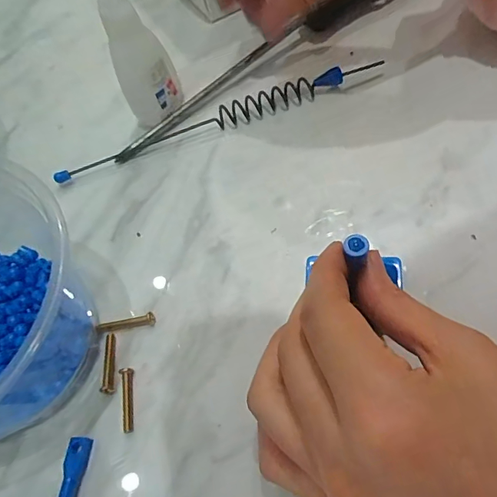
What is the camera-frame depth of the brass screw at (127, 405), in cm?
18.2
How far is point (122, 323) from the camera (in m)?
0.195
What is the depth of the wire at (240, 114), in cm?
24.3
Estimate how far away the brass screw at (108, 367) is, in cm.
18.9
